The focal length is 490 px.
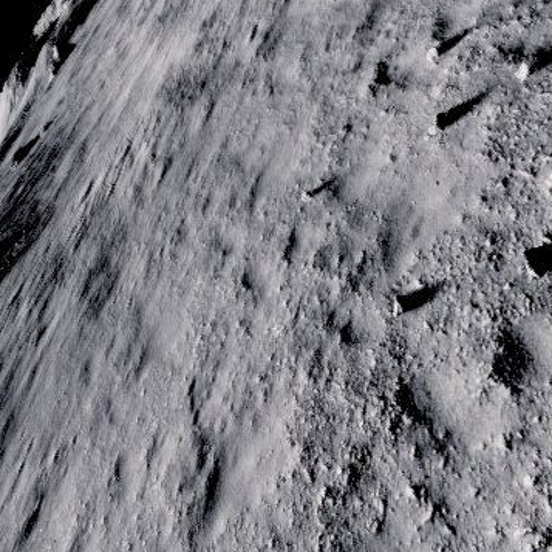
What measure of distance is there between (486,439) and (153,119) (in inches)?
714

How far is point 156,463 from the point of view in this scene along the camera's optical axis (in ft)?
25.7

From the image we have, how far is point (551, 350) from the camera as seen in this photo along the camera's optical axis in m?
4.57

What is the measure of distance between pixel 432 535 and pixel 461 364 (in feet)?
5.34

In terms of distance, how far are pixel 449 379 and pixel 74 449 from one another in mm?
8369

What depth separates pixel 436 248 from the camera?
6.05 m

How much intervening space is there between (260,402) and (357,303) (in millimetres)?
1919

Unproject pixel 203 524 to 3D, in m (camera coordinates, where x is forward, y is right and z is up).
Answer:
(6.38, -0.98, -3.33)

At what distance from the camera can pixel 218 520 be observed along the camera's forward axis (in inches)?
245

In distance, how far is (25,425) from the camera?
505 inches

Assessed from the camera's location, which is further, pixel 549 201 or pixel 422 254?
pixel 422 254

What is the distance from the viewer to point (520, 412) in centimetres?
446

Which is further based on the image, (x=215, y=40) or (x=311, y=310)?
(x=215, y=40)

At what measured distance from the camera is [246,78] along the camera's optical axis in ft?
45.3

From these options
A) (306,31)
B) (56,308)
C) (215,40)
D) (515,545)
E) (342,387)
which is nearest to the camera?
(515,545)

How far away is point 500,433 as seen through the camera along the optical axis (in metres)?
4.48

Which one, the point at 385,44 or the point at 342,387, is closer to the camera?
the point at 342,387

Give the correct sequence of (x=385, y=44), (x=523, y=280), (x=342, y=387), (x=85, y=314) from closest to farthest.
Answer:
1. (x=523, y=280)
2. (x=342, y=387)
3. (x=385, y=44)
4. (x=85, y=314)

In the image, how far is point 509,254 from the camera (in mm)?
5346

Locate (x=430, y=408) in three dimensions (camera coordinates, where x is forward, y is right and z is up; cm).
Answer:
(504, 152, -134)

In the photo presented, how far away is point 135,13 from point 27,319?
4438cm

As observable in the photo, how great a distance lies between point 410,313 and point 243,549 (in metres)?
3.41

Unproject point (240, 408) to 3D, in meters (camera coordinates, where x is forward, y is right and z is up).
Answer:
(7.05, -0.54, -1.94)
